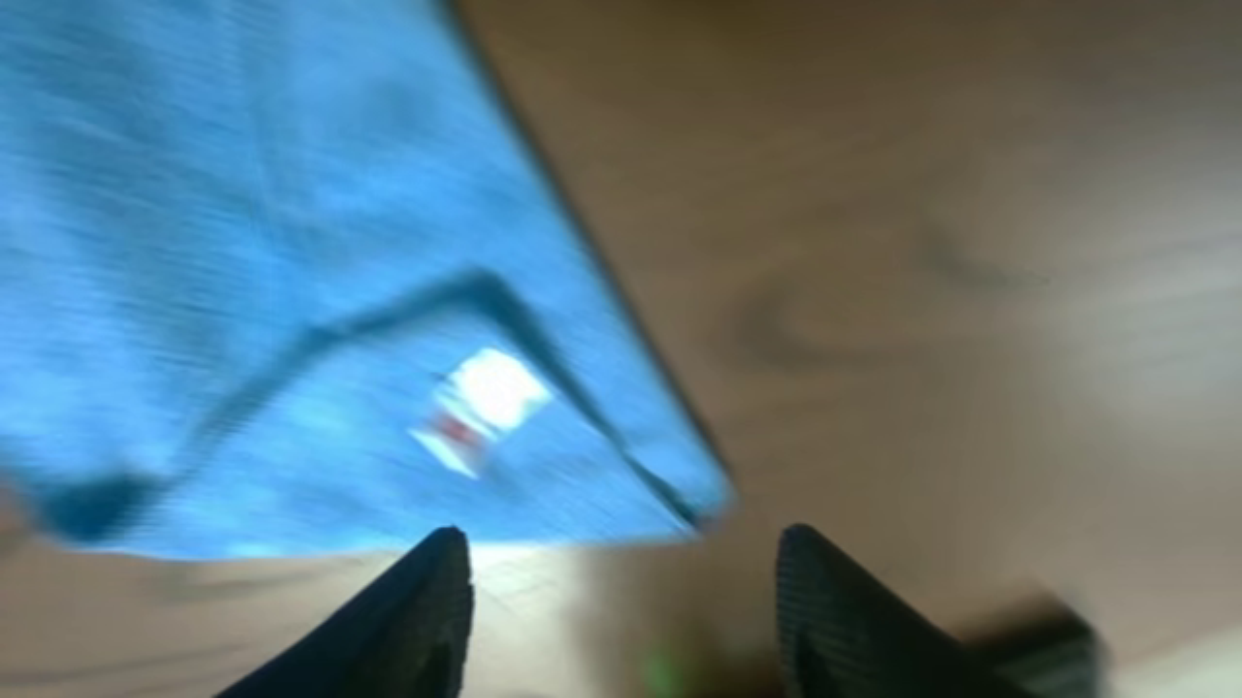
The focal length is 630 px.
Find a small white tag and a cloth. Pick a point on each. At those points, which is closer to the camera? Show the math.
Small white tag: pixel (490, 396), depth ≈ 22.5 cm
Cloth: pixel (292, 239), depth ≈ 20.2 cm
Comparison: 20.2 < 22.5
Closer to the camera: cloth
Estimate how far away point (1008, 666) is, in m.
0.290
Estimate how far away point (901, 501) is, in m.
0.265
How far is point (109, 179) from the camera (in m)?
0.189
